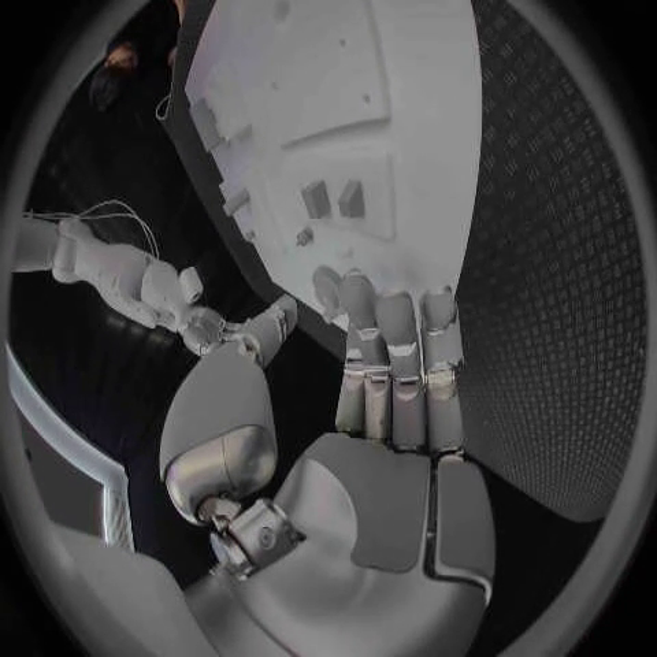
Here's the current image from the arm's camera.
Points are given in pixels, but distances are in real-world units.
From pixel (264, 132), how far is pixel (431, 188)? -> About 161 millimetres.
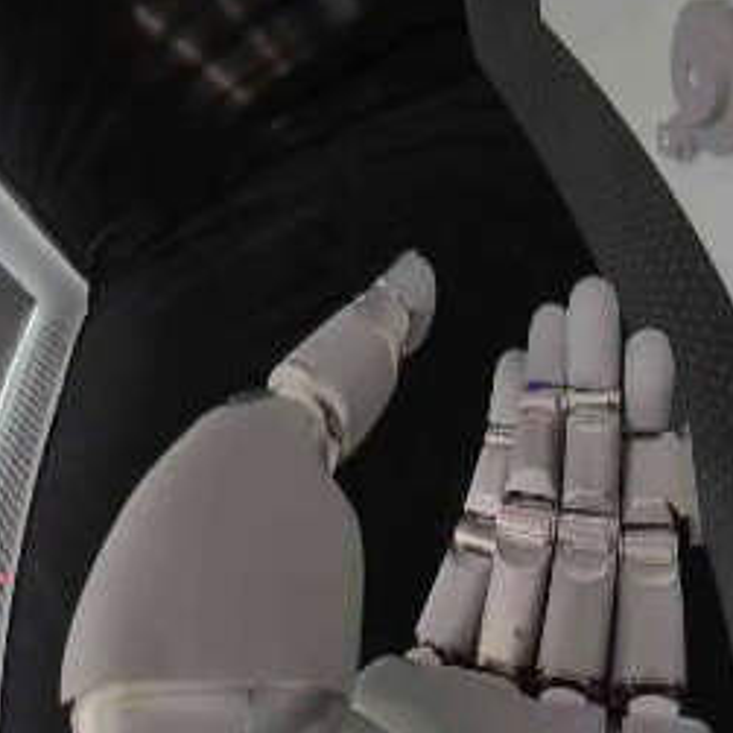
From pixel (474, 173), how far is pixel (74, 249)? -> About 1960 millimetres.
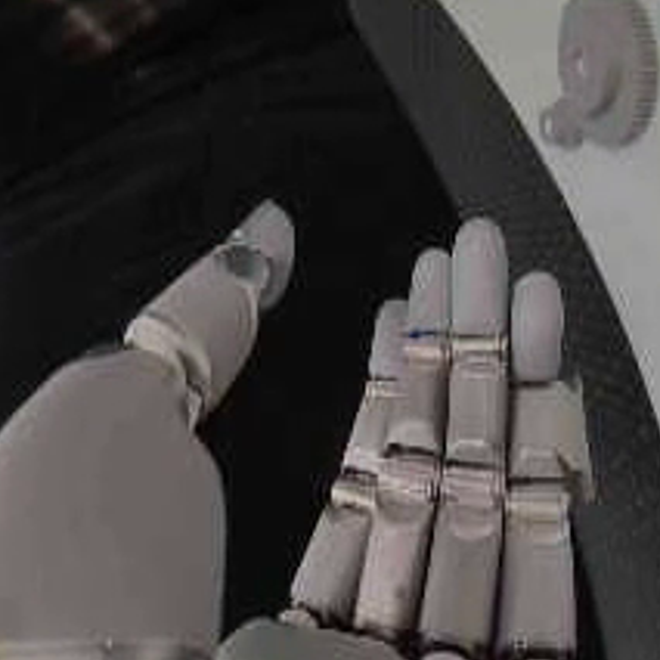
From pixel (38, 110), how far is pixel (624, 478)? -> About 1935 millimetres.
